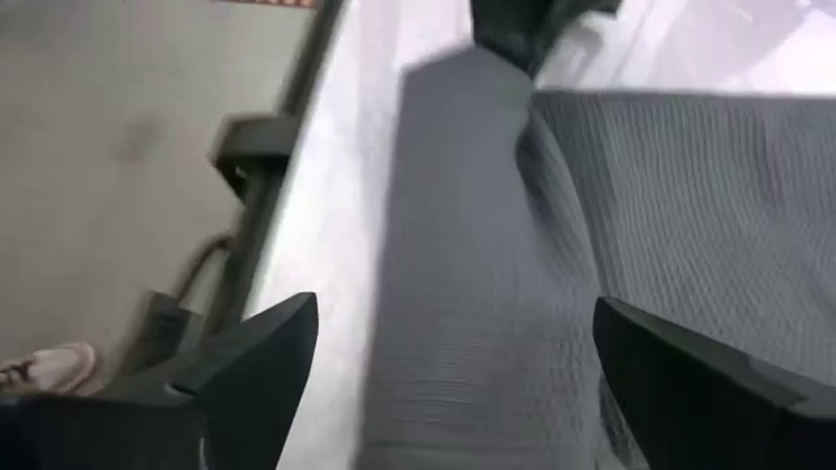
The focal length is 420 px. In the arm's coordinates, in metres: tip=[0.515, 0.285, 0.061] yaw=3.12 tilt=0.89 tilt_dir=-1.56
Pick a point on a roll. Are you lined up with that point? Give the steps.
Roll: at (457, 325)
Spot straight below the gripper: (453, 361)
Error right in the picture ≈ 0.002 m
Error up in the picture ≈ 0.013 m
Picture right, in the arm's axes = (cos(yaw), sin(yaw)) = (cos(3.12), sin(3.12)) = (-1.000, 0.022)
Picture up, in the arm's axes = (-sin(yaw), cos(yaw)) = (-0.022, -1.000)
Move = error right × picture right + error up × picture up = 0.002 × (-1.000, 0.022) + 0.013 × (-0.022, -1.000) = (-0.002, -0.013) m
Target = tip + move = (0.515, 0.285) + (-0.002, -0.013) = (0.513, 0.272) m
Length of the move = √((-0.002)² + (-0.013)²) = 0.013 m
Lined up (within 0.02 m)? 0.013 < 0.02, so yes
